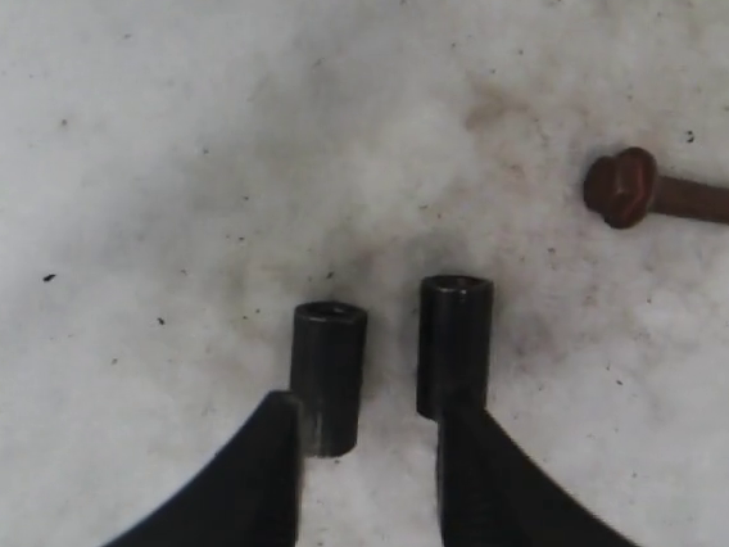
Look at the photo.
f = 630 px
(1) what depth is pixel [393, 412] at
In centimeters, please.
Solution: 17.0 centimeters.
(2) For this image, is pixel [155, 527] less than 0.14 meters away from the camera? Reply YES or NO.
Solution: YES.
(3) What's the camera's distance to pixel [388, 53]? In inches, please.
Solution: 6.0 inches.
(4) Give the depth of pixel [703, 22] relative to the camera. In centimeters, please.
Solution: 16.3 centimeters.
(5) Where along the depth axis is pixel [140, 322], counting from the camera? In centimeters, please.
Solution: 15.5 centimeters.
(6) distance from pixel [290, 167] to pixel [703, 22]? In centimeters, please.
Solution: 11.2 centimeters.
